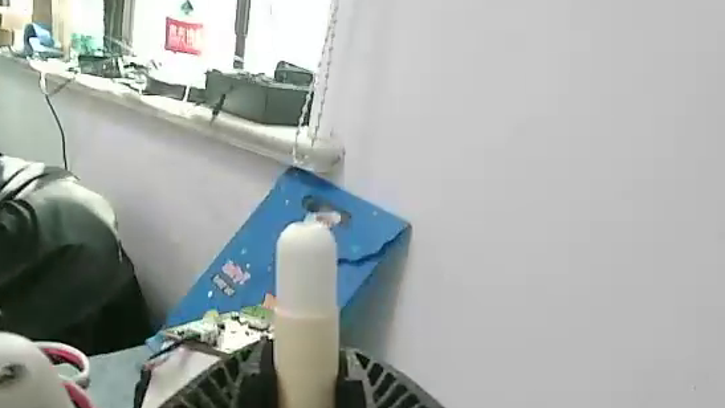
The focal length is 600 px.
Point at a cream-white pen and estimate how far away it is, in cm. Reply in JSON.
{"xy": [306, 256], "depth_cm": 11.8}
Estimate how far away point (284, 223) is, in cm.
64.5
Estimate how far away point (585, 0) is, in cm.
44.5
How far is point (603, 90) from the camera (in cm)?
44.1
